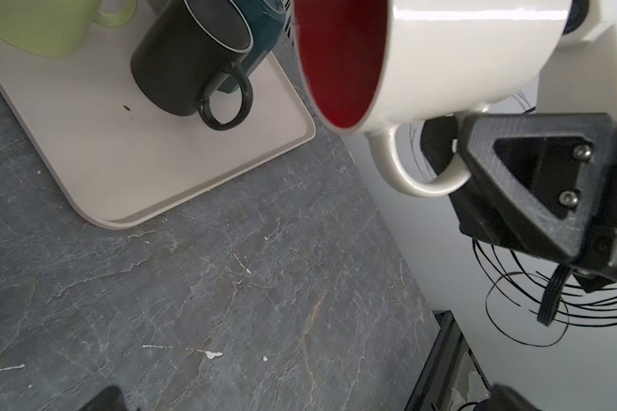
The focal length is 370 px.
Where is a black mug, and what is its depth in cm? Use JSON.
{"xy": [196, 42], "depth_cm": 32.6}
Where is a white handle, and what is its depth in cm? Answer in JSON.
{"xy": [454, 176], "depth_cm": 16.1}
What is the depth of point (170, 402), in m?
0.264
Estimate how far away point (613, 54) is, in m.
0.190
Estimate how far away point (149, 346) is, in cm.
27.1
